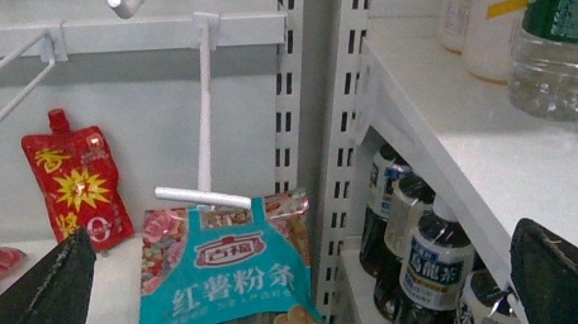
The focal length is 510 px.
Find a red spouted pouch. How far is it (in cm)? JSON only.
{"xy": [71, 163], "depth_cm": 55.7}
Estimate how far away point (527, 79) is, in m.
0.38
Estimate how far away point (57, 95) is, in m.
0.53
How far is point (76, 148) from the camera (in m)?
0.55
